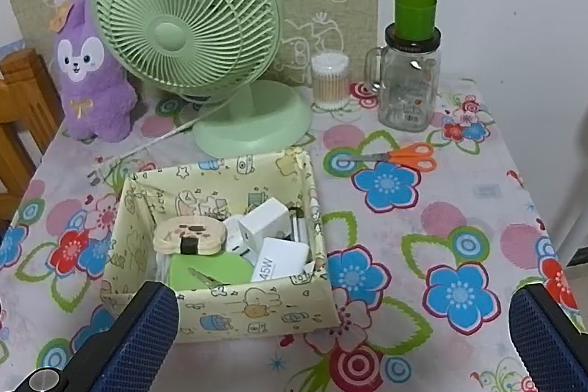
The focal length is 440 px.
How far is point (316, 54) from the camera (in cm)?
62.7
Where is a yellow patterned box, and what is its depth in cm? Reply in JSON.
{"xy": [243, 309], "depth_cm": 34.3}
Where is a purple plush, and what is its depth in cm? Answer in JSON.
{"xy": [86, 71], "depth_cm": 54.8}
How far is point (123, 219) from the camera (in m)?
0.384
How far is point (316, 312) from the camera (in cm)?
36.2
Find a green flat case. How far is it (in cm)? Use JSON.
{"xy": [208, 271], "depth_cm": 40.1}
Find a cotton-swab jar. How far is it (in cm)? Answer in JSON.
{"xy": [331, 77], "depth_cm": 61.1}
